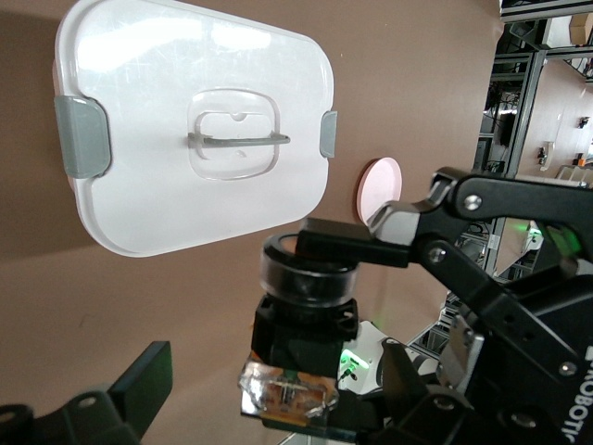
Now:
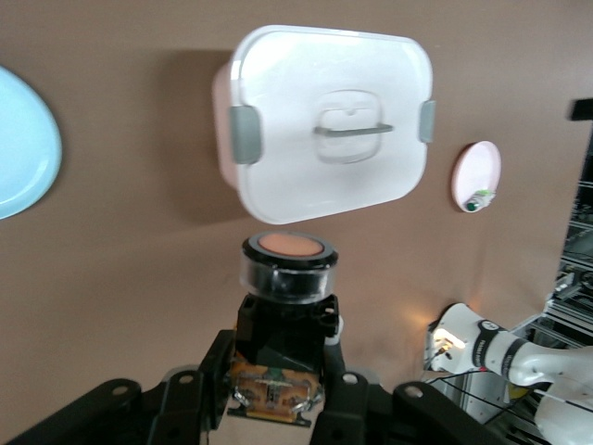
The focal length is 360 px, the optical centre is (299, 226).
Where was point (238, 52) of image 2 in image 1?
[67, 21]
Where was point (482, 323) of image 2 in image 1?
[385, 341]
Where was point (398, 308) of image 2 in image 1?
hidden
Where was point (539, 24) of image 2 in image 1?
[434, 48]
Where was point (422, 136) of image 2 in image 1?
[324, 150]
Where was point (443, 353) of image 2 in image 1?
[348, 375]
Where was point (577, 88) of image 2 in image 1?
[465, 112]
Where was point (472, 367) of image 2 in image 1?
[376, 386]
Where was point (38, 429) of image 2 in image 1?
on the gripper
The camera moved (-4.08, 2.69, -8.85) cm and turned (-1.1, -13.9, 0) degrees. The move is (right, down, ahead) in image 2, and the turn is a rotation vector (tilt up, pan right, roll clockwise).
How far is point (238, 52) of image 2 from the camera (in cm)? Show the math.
Same point in image 1: (67, 21)
Lens distortion: small
With the camera's turn undone = (67, 21) rotated by (1.1, 13.9, 0) degrees = (174, 35)
Disparity in x = 174 - 238 = -64 px
Pixels from centre = 174 - 299 = -125 px
Depth = (focal length × move right - pixels from centre × move ahead) / disparity = (360 × (-4.08) - (-125) × (-8.85)) / (-64) = (-1468.8 - 1106.25) / (-64) = -2575.05 / (-64) = 40.2 cm
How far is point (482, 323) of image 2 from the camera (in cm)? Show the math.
Same point in image 1: (385, 341)
Lens distortion: small
With the camera's turn undone = (385, 341) rotated by (1.1, 13.9, 0) degrees = (484, 344)
Disparity in y = 344 - 323 = 21 px
Pixels from centre = 344 - 226 = 118 px
Depth = (focal length × move down - pixels from centre × move ahead) / disparity = (360 × 2.69 - 118 × (-8.85)) / 21 = (968.4 - (-1044.3)) / 21 = 2012.7 / 21 = 95.8 cm
